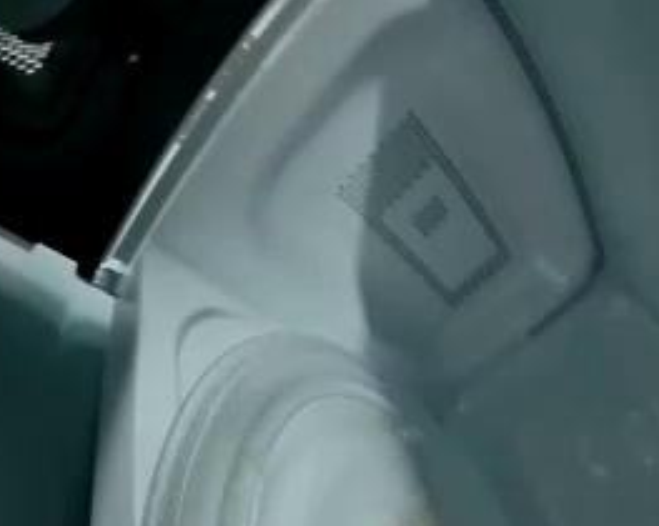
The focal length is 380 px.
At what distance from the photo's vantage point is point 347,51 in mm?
148

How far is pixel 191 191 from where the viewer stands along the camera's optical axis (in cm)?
15.5

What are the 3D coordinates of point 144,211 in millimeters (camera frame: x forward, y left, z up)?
(159, 79, 26)

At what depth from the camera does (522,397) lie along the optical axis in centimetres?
27.6

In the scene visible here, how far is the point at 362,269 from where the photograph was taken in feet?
0.788

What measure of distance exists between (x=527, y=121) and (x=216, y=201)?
16.1 centimetres

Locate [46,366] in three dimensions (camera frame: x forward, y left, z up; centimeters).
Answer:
(13.2, 12.3, -3.9)

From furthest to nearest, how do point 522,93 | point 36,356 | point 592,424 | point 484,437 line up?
point 484,437 → point 592,424 → point 522,93 → point 36,356

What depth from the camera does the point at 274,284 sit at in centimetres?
20.4

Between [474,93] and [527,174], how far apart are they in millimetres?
62

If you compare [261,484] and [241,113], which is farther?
[241,113]

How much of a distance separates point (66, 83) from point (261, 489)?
179mm

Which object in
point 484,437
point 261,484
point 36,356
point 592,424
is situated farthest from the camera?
point 484,437

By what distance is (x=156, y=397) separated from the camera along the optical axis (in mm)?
100

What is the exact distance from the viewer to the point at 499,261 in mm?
271

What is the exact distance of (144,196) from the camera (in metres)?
0.157

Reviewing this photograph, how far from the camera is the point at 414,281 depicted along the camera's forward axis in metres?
0.262

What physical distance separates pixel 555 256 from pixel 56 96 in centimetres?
30.5

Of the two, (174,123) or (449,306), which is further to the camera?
(449,306)

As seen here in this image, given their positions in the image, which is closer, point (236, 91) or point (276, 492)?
point (276, 492)

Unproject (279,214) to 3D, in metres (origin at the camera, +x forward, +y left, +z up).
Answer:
(0.191, 0.024, 0.024)

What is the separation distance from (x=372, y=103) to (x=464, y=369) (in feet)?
0.709

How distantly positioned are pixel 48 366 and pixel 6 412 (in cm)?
3.1
